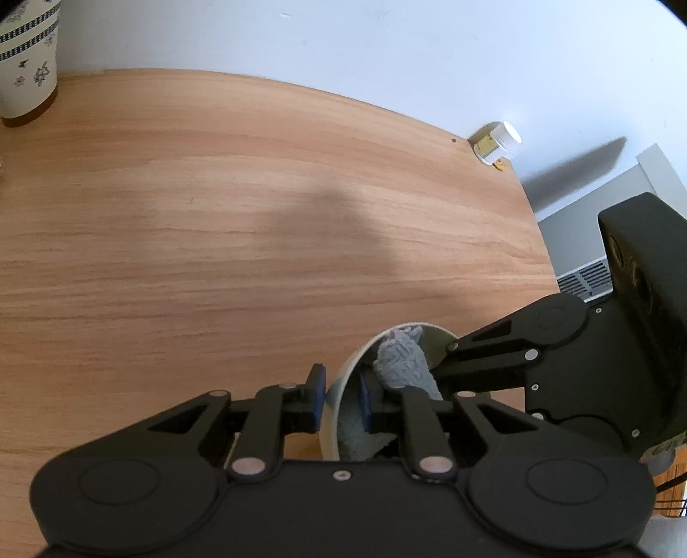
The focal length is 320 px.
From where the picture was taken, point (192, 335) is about 173 millimeters away.
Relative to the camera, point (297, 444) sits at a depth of 180 millimeters.
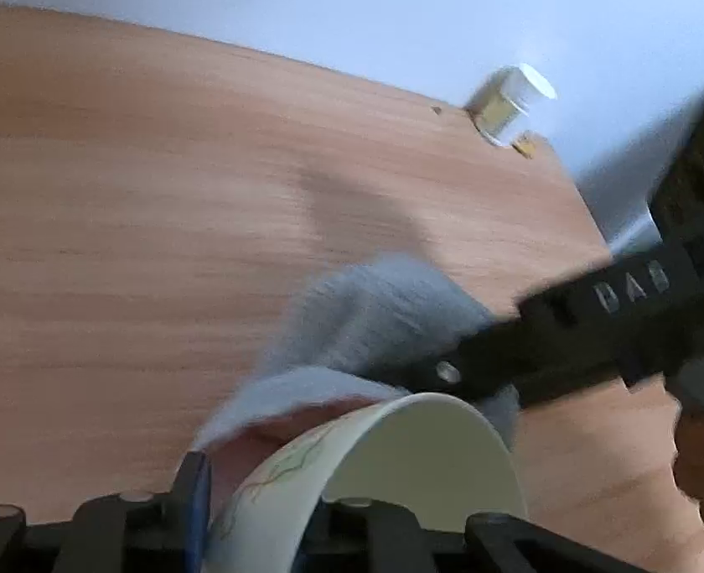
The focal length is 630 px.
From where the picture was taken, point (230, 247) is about 298 millimeters away.
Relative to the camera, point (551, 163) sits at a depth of 568 millimeters.
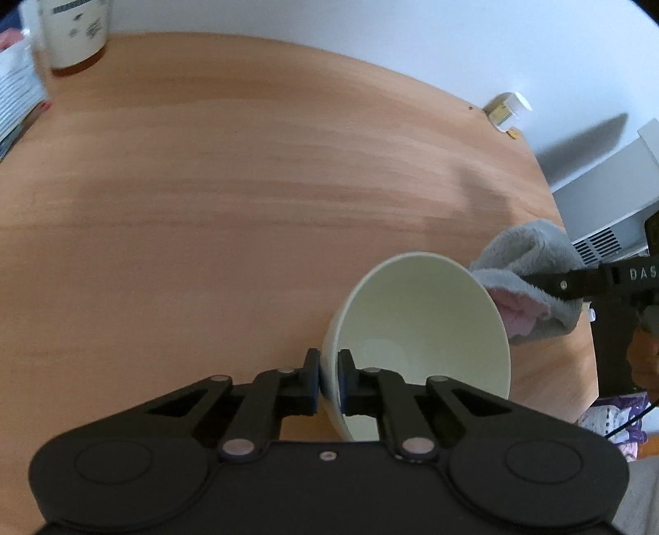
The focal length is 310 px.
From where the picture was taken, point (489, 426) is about 62 millimeters away.
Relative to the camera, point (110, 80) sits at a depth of 173 millimeters.
